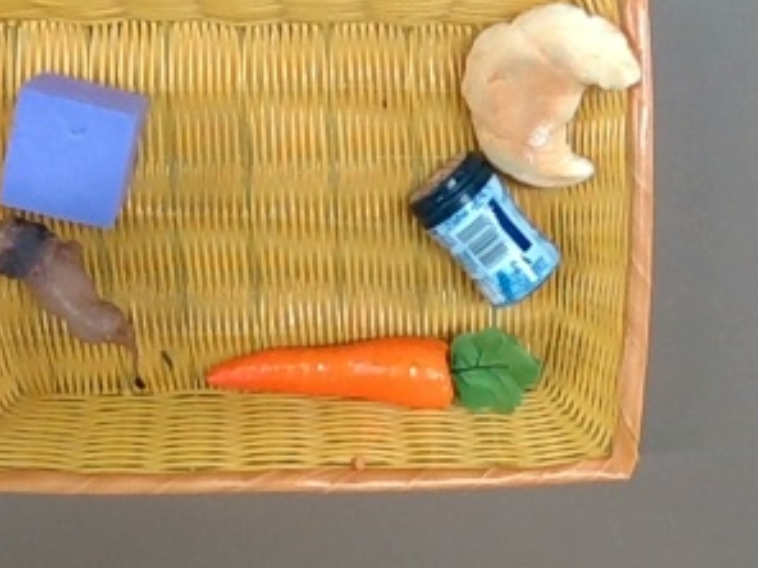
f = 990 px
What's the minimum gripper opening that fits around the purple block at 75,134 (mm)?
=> 60 mm.
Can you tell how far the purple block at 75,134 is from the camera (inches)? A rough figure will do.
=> 19 in.
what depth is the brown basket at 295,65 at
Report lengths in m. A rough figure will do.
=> 0.55 m.
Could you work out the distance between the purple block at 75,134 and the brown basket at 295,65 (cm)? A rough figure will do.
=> 13 cm.
